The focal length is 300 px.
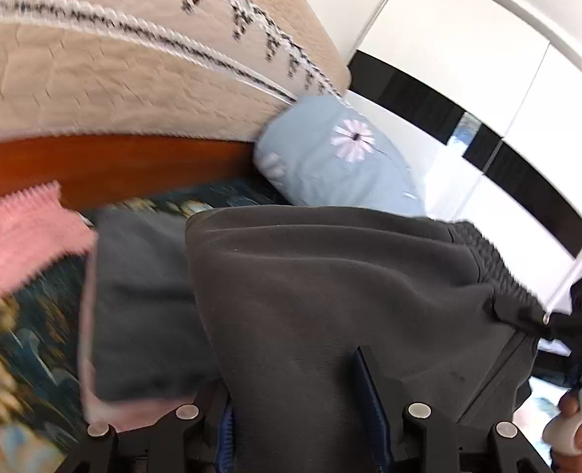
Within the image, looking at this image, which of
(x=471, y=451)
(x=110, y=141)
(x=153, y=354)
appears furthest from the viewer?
(x=110, y=141)

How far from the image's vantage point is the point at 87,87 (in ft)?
0.961

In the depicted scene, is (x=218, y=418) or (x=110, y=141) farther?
(x=110, y=141)

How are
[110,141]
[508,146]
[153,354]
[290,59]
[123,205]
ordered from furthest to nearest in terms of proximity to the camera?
[508,146], [290,59], [123,205], [110,141], [153,354]

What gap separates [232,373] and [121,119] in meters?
0.444

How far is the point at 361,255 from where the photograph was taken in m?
0.169

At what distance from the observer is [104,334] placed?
6.97 inches

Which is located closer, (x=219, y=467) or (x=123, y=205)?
(x=219, y=467)

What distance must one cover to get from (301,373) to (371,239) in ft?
0.315

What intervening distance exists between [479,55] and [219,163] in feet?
6.018

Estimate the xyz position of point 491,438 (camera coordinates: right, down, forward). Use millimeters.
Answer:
(56, 54, 56)

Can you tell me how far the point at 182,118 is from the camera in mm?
520

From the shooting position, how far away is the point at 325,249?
163 mm

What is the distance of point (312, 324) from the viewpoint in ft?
0.385

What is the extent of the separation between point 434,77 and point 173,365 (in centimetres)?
201.6

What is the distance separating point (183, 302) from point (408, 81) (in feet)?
6.300

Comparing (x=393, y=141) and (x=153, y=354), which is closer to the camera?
(x=153, y=354)

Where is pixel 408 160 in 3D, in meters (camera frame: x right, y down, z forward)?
(0.721, -0.489, 1.751)

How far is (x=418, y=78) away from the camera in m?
1.599

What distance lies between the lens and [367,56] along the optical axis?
5.485 ft

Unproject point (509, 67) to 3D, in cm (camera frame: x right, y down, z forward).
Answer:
(139.3, -117.3, 135.8)

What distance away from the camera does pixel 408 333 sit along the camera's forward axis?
13.5cm

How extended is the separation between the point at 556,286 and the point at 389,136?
1636 millimetres
